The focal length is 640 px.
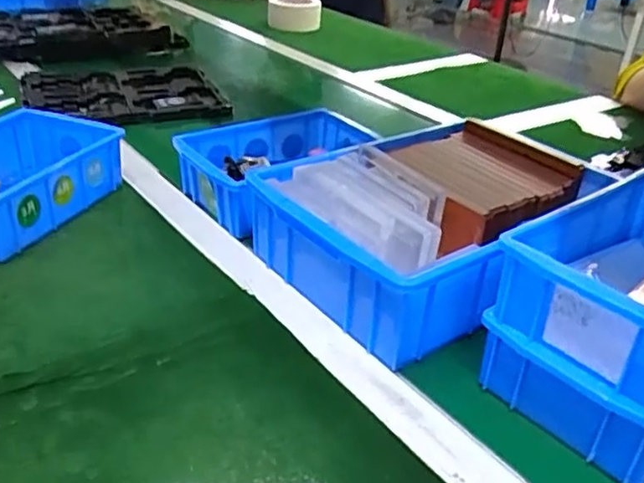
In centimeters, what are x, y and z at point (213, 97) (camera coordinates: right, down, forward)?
(-16.2, -21.3, 94.9)

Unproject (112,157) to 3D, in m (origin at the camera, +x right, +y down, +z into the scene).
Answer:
(-0.225, -0.089, 0.679)

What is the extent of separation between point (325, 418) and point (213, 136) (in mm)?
371

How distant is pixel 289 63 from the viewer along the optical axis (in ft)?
4.017

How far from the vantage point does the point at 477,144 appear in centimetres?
64.9

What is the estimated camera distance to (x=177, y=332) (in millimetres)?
479

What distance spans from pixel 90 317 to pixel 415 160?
34.2cm

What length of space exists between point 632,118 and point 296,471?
0.830m

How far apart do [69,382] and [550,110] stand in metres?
0.840

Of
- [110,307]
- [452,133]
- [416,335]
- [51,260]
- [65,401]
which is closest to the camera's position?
[65,401]

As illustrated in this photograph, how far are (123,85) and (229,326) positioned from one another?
634mm

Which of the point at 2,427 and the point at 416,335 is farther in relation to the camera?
the point at 416,335

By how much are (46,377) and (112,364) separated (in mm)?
44

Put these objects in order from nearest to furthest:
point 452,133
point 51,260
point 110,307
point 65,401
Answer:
1. point 65,401
2. point 110,307
3. point 51,260
4. point 452,133

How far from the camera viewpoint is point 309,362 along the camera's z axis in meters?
0.463

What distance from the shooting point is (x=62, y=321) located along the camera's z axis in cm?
48.9

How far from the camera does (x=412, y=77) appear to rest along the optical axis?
3.837 ft

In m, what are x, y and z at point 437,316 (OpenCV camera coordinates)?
(0.083, 0.054, 0.460)

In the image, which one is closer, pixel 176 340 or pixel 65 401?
pixel 65 401

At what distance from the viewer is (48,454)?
1.221 ft

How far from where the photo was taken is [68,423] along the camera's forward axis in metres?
0.398

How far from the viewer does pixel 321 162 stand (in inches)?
22.23
